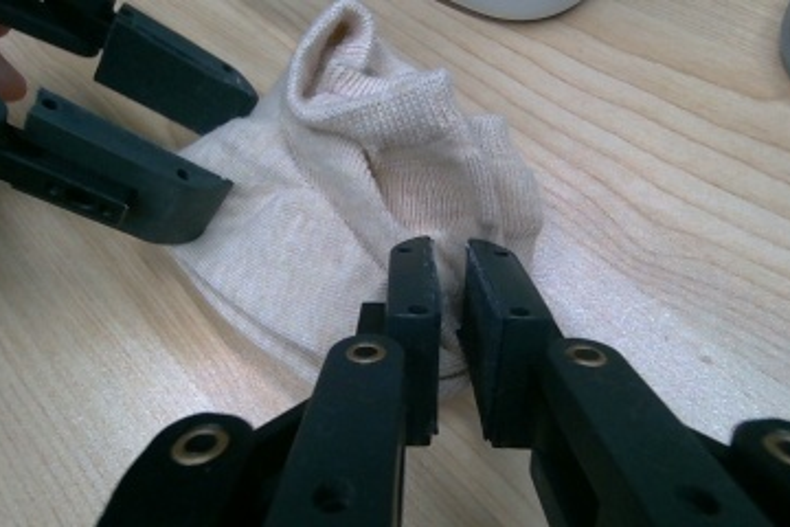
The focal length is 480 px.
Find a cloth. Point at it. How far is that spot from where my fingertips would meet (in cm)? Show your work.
Where the fingertips would meet: at (447, 291), depth ≈ 11.2 cm
Cloth: at (360, 161), depth ≈ 9.6 cm
Ahead = object depth − fingertip depth = 9.6 − 11.2 = -1.6 cm
Right of the fingertips ≈ -1.9 cm
Down from the fingertips ≈ -2.7 cm
Distance = √(ahead² + right² + down²) = √((-1.6)² + (-1.9)² + (-2.7)²) = 3.7 cm
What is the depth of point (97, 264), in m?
0.14
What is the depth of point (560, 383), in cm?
6.3
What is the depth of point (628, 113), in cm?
13.9
